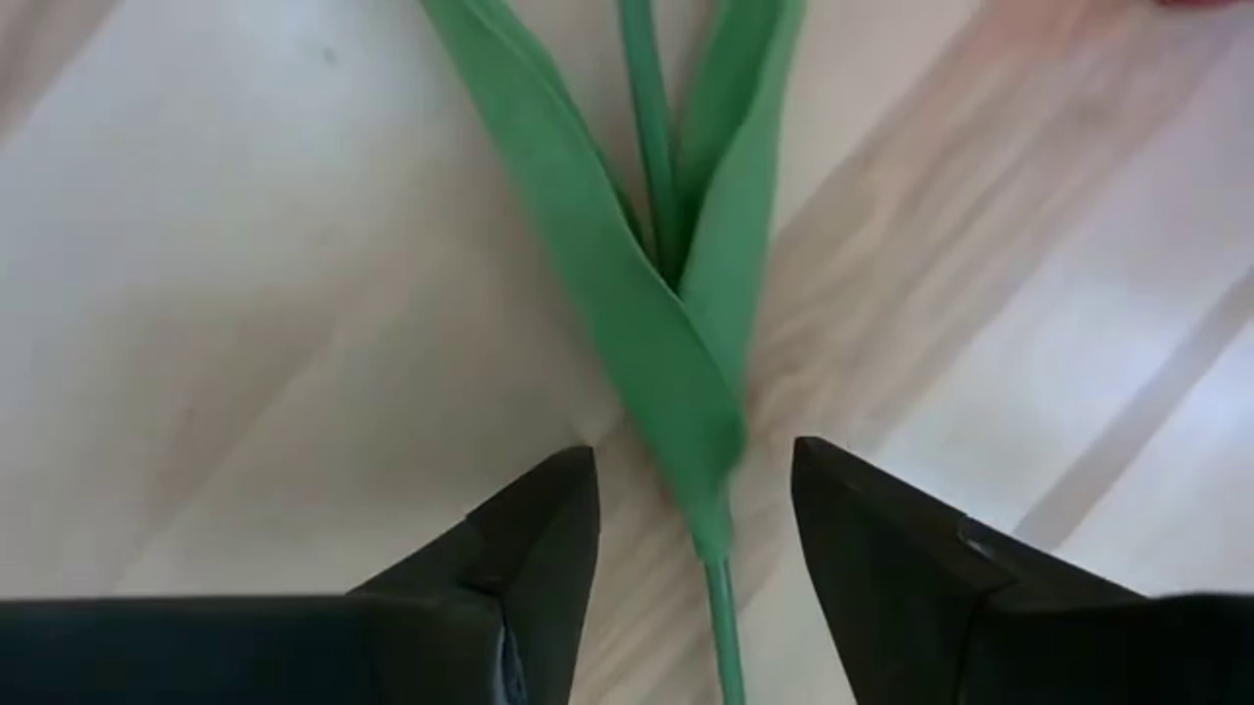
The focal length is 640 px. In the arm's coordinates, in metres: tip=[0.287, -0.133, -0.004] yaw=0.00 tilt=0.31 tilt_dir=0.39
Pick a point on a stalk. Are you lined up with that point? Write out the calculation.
Stalk: at (716, 586)
Spot straight below the gripper: (688, 464)
Offset right in the image ≈ 0.007 m
Offset up in the image ≈ -0.027 m
Image right, in the arm's axes = (cos(yaw), sin(yaw)) = (cos(0.00), sin(0.00)) = (1.000, 0.000)
Image up, in the arm's axes = (-sin(yaw), cos(yaw)) = (0.000, 1.000)
Move = offset right × image right + offset up × image up = 0.007 × (1.000, 0.000) + (-0.027) × (0.000, 1.000) = (0.007, -0.027) m
New position = tip + move = (0.287, -0.133) + (0.007, -0.027) = (0.294, -0.160) m
Distance to move = √(0.007² + (-0.027)²) = 0.028 m
Lined up (within 0.02 m)? 0.028 ≥ 0.02, so no
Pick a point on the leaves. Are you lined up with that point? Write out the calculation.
Leaves: at (667, 335)
Spot straight below the gripper: (688, 464)
Offset right in the image ≈ -0.005 m
Offset up in the image ≈ 0.024 m
Image right, in the arm's axes = (cos(yaw), sin(yaw)) = (cos(0.00), sin(0.00)) = (1.000, 0.000)
Image up, in the arm's axes = (-sin(yaw), cos(yaw)) = (0.000, 1.000)
Move = offset right × image right + offset up × image up = -0.005 × (1.000, 0.000) + 0.024 × (0.000, 1.000) = (-0.005, 0.024) m
New position = tip + move = (0.287, -0.133) + (-0.005, 0.024) = (0.282, -0.109) m
Distance to move = √((-0.005)² + 0.024²) = 0.025 m
Lined up (within 0.02 m)? 0.025 ≥ 0.02, so no
